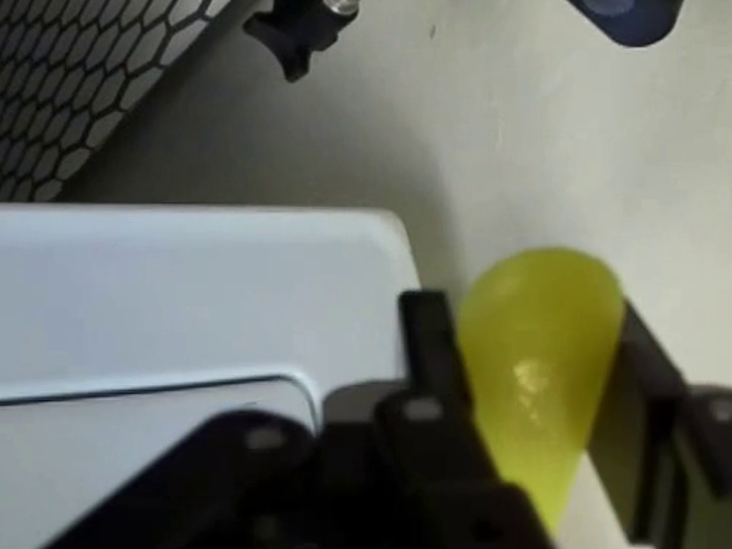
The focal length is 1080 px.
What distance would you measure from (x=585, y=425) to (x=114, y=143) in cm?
84.9

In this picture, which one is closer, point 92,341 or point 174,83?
point 92,341

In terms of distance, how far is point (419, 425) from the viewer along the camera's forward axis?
0.410 feet

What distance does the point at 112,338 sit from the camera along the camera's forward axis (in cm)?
45.5

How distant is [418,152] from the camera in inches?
26.77

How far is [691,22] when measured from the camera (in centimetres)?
53.8

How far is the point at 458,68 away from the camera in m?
0.653

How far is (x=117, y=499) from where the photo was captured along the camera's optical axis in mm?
108

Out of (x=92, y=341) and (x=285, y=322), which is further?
(x=285, y=322)

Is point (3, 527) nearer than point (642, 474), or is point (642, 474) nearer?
point (642, 474)

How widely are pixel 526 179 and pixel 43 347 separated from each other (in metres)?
0.298

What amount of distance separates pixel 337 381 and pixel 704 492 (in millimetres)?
413

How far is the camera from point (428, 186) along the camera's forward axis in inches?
26.52

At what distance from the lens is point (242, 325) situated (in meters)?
0.500

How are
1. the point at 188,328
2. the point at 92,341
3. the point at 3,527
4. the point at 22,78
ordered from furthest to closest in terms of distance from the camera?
the point at 22,78, the point at 188,328, the point at 92,341, the point at 3,527

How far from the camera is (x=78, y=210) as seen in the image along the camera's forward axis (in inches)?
18.28

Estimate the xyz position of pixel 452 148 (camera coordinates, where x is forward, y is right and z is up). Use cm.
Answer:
(65.8, 5.2, 7.7)

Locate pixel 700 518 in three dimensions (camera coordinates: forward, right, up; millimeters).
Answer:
(118, 35, -26)

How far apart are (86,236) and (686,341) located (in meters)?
0.294

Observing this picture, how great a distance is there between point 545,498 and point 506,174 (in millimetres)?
478

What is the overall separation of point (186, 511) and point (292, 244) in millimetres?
432

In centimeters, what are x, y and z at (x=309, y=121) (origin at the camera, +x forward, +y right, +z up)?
(76.3, -4.1, 10.8)

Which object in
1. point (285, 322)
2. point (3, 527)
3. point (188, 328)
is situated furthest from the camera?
point (285, 322)
